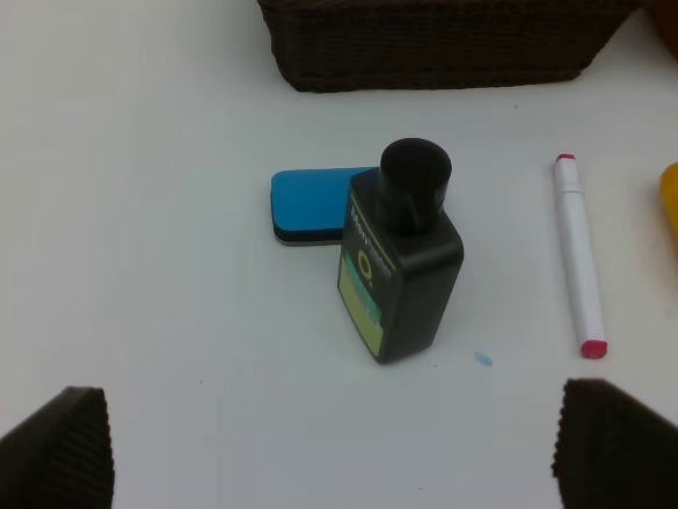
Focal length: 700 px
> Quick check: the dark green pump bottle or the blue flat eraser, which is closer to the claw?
dark green pump bottle
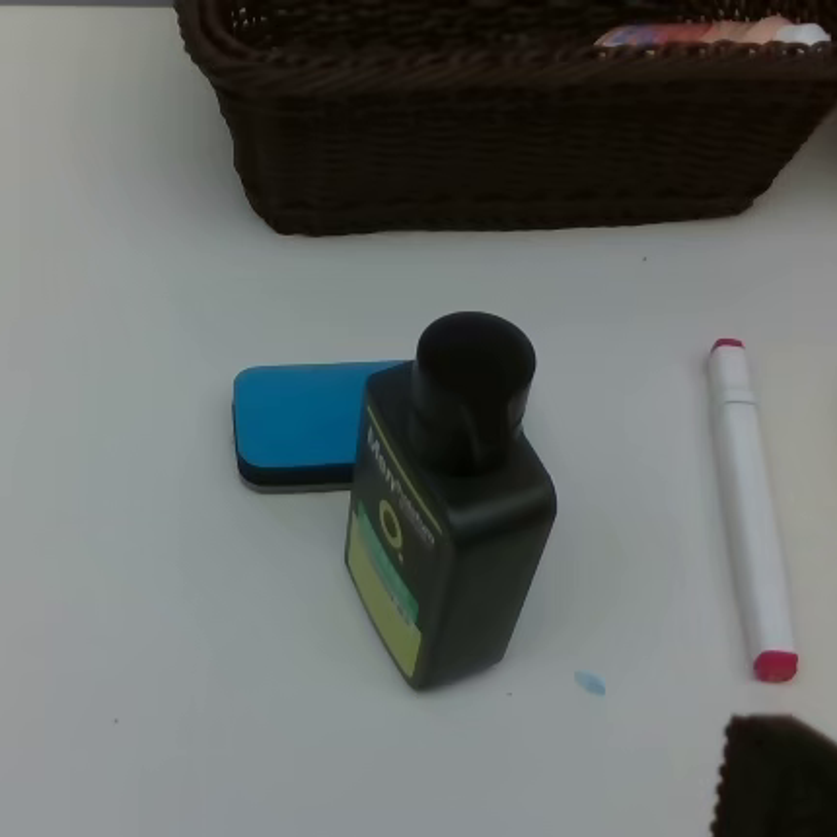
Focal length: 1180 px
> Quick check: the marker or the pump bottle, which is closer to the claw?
pump bottle
